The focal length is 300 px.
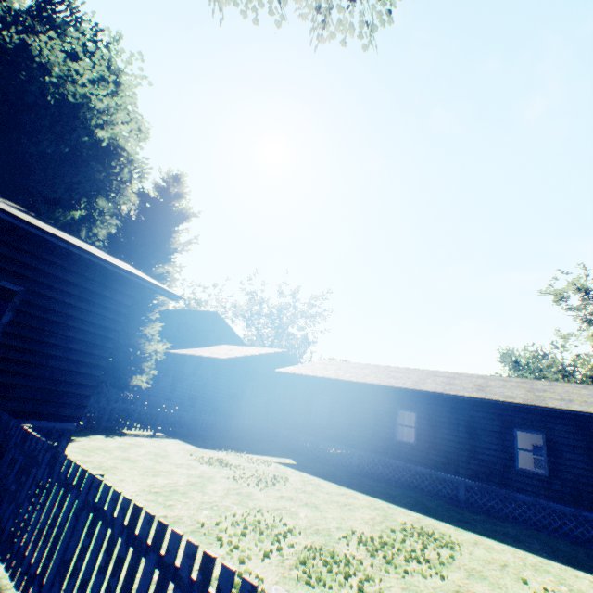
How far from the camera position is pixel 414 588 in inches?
197

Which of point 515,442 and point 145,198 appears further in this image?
point 145,198

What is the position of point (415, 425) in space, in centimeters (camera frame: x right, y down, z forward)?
(599, 651, 1492)

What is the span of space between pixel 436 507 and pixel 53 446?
13.2 m

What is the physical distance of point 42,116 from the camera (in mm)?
16281

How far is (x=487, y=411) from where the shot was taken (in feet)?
44.7

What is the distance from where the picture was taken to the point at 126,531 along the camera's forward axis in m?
2.61

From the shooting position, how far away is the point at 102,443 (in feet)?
33.3

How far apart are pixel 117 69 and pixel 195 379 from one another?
2847 centimetres

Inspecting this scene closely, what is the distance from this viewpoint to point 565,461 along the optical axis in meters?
11.7

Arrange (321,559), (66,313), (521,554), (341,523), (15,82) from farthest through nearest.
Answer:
(15,82) → (521,554) → (341,523) → (66,313) → (321,559)

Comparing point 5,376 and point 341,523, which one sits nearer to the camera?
point 5,376

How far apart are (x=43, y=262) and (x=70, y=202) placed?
1719 cm

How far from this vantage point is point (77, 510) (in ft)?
10.1

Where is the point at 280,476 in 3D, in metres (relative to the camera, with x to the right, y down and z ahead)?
(-0.60, 6.68, 10.98)

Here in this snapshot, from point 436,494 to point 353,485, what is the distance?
5270 mm

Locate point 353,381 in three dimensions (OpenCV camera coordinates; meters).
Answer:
(3.12, 4.65, 16.25)

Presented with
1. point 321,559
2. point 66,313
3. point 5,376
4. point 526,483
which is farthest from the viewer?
point 526,483

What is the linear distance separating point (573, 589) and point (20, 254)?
13.8 m

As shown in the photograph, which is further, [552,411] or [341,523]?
[552,411]

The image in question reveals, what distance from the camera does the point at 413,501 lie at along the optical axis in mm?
11703

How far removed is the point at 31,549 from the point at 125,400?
11.0 metres

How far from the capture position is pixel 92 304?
23.6 ft
